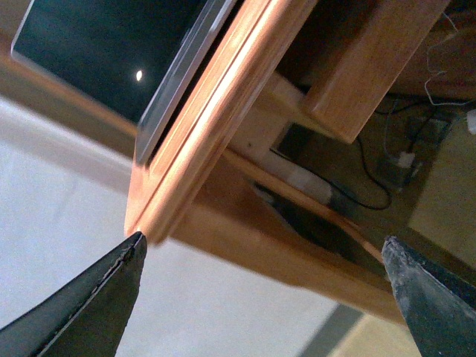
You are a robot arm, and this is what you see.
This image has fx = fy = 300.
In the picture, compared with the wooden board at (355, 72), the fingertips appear lower.
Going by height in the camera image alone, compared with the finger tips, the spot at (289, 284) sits lower.
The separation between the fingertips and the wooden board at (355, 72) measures 156 mm.
